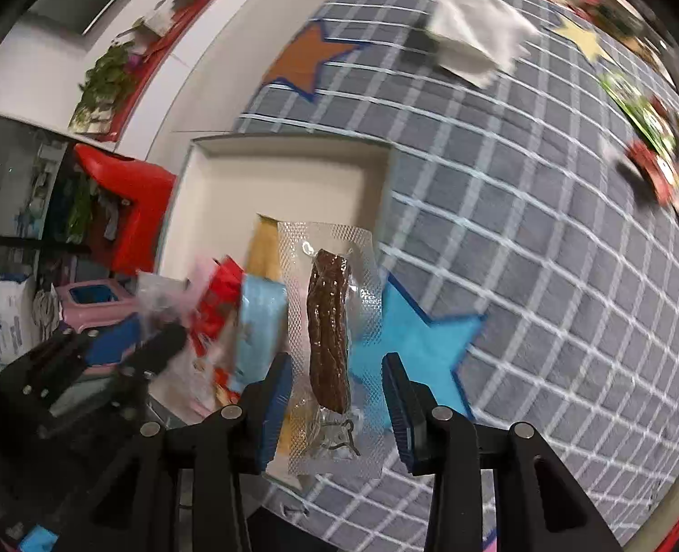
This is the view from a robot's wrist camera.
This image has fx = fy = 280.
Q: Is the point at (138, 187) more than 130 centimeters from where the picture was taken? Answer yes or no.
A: No.
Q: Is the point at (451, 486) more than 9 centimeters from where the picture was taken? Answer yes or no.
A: No.
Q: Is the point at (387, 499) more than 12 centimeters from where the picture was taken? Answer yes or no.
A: Yes.
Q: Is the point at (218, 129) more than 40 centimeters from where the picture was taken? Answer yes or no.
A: Yes.
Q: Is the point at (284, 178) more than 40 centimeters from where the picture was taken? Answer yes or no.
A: No.
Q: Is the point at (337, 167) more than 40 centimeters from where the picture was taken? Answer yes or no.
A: No.
